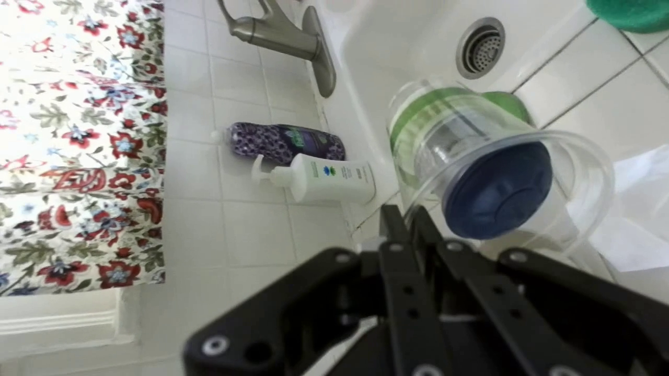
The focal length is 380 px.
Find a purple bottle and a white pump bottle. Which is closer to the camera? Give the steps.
Purple bottle: pixel (285, 142), depth ≈ 68.2 cm
White pump bottle: pixel (335, 177), depth ≈ 61.6 cm
Comparison: 61.6 < 68.2
Closer: white pump bottle
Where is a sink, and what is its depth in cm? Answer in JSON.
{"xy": [373, 57], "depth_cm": 82.6}
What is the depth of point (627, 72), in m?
0.338
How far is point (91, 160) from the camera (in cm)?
51.3
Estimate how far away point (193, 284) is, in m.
0.523
